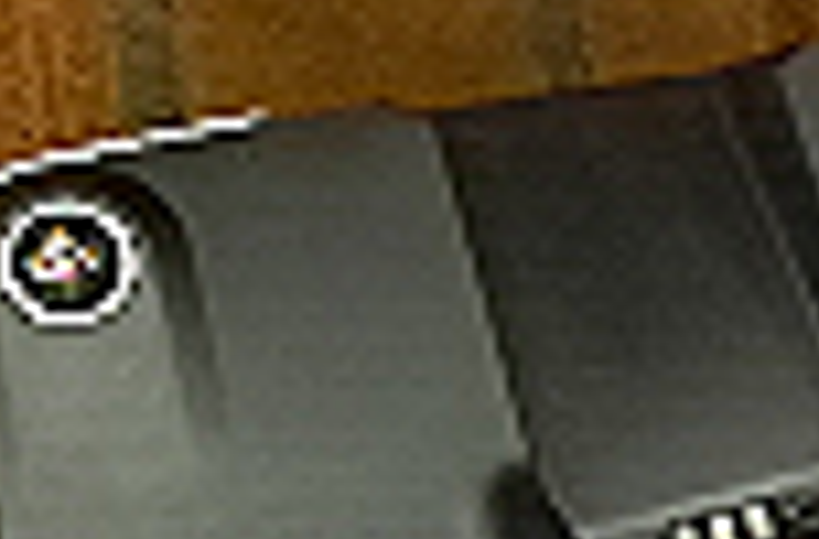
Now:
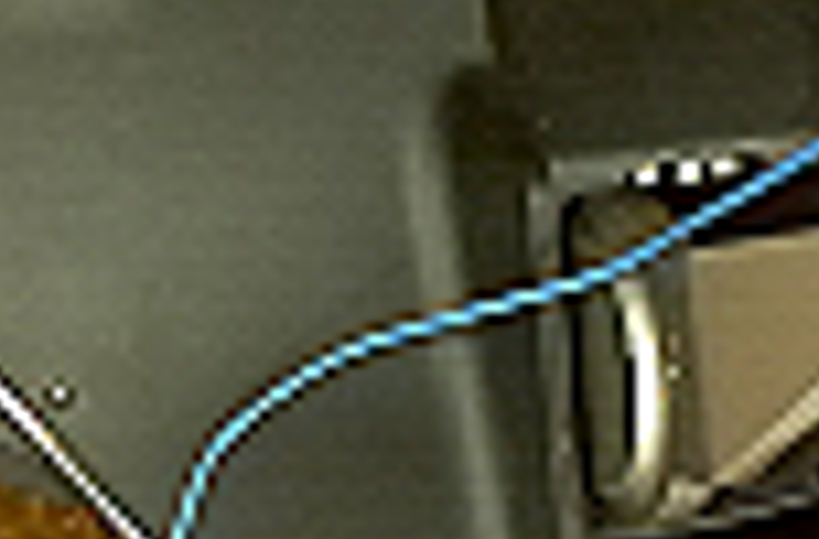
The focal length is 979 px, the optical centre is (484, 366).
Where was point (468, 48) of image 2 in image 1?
[504, 448]
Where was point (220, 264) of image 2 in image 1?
out of view
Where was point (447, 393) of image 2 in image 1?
out of view
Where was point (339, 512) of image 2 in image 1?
out of view
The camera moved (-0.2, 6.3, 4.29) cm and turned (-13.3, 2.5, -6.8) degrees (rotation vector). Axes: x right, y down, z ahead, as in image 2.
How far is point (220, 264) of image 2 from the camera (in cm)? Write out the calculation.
Match in image 1: out of view, so can't triangulate
Estimated depth ≈ 36.6 cm
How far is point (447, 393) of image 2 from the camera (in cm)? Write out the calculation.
Match in image 1: out of view, so can't triangulate
Estimated depth ≈ 37.7 cm
